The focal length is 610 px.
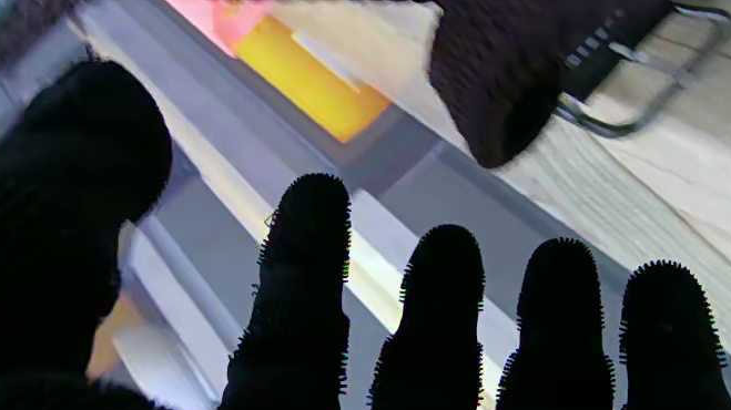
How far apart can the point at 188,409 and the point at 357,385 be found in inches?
5.50

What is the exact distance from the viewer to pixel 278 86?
0.635 m

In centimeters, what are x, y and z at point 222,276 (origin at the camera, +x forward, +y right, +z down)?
(55.1, -12.5, 6.2)

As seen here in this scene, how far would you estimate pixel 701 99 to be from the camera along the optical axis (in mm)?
182

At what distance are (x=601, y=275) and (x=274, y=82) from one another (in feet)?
1.246

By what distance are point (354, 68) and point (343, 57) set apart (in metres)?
0.021

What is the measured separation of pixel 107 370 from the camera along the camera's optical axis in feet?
1.780

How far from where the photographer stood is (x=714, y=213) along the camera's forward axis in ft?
0.807

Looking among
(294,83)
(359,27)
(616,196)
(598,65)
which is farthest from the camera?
(294,83)

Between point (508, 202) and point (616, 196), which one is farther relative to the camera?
point (508, 202)

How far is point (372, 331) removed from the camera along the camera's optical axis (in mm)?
484

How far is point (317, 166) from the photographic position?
1.883 ft

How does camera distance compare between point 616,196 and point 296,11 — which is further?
point 296,11

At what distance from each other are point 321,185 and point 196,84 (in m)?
0.595

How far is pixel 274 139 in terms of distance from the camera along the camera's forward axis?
1.983 ft

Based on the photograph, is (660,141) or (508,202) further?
(508,202)

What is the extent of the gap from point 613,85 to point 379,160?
1.143 ft

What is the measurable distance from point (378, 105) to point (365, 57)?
0.100 meters

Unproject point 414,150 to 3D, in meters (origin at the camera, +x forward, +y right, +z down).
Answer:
(0.553, 0.045, -0.051)

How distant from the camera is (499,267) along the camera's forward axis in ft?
1.558

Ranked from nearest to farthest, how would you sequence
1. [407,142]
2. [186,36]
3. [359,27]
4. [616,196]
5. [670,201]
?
[670,201] < [616,196] < [359,27] < [407,142] < [186,36]

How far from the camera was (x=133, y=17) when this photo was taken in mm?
772

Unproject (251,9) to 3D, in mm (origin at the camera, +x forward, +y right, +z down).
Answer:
(377, -71, -123)
